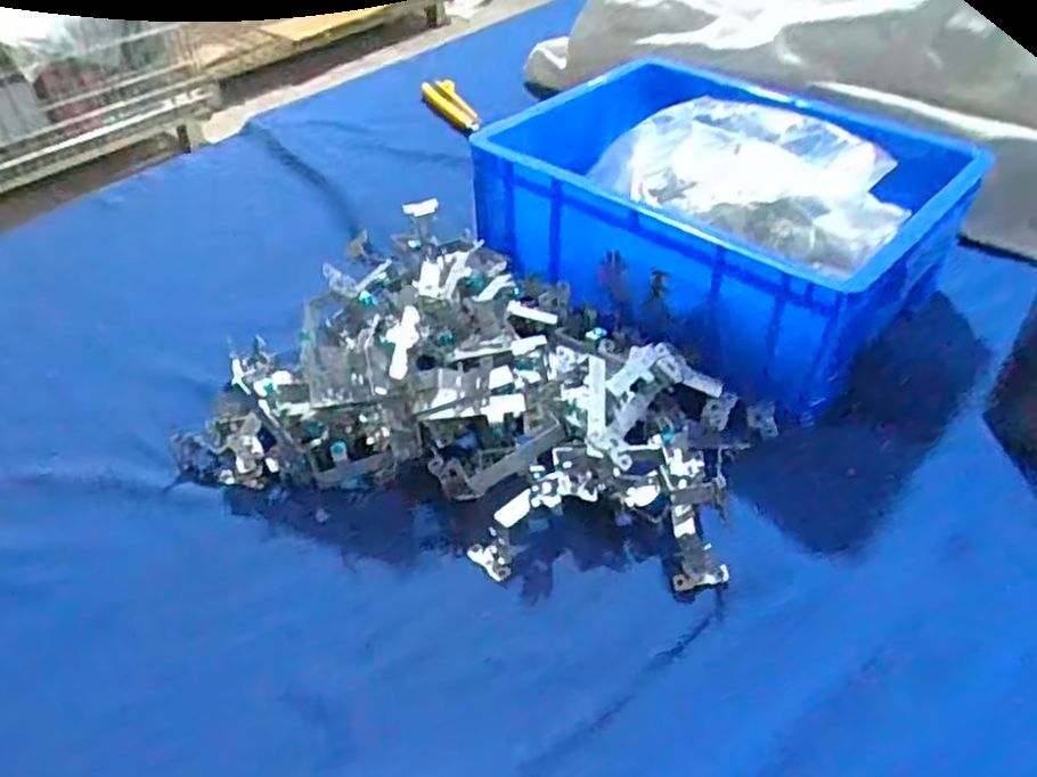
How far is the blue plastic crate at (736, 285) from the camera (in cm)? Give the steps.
Opposite edges: (499, 120), (908, 308)
Actual size ≈ 36.8 cm
Apparent size = sqrt((908 - 499)^2 + (308 - 120)^2) = 450 px
Focal length ≈ 820 px
Distance from the camera = focal length * actual size / apparent size = 820 * 36.8 / 450 = 67.1 cm
